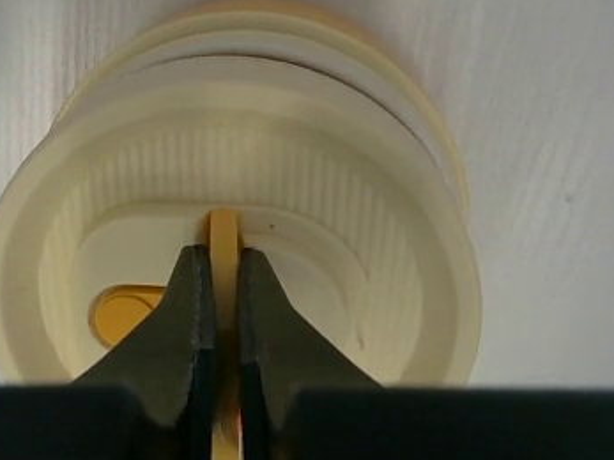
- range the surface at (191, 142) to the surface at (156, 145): 8 millimeters
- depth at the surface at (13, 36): 203 millimeters
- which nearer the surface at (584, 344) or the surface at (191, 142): the surface at (191, 142)
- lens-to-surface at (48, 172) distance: 141 millimeters
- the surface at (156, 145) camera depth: 142 millimeters
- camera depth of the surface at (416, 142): 149 millimeters
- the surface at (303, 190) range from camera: 147 millimeters
